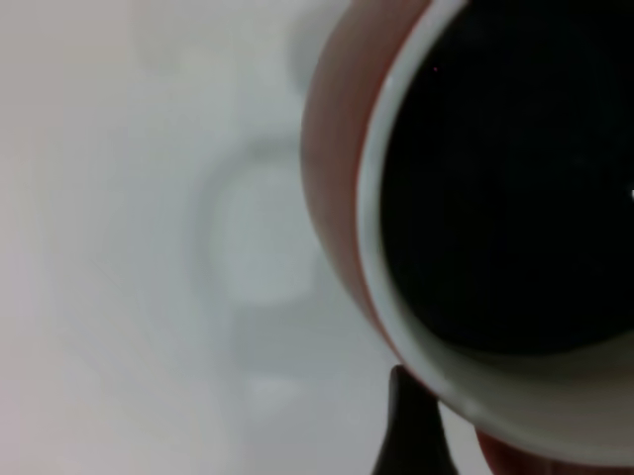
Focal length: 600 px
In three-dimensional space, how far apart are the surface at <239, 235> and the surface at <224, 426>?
6.9 centimetres
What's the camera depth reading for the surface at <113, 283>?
19.7 centimetres
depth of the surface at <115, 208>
19.1 centimetres
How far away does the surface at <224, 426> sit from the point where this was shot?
21.2 centimetres
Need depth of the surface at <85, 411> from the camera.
20.9 centimetres
